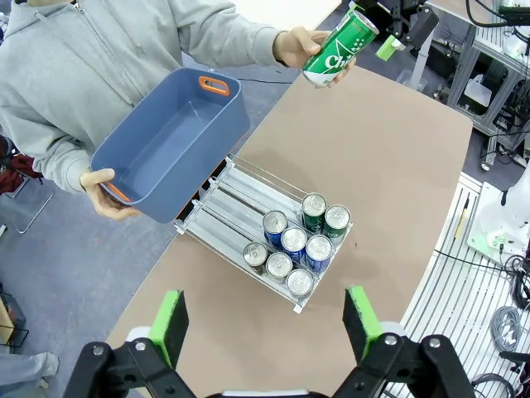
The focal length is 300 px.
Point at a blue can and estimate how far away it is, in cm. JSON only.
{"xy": [293, 236], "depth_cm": 57.9}
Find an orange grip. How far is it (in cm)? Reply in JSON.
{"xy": [224, 90], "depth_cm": 59.5}
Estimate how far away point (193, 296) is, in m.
0.696
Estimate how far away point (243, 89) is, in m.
2.187
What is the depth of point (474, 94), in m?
1.581
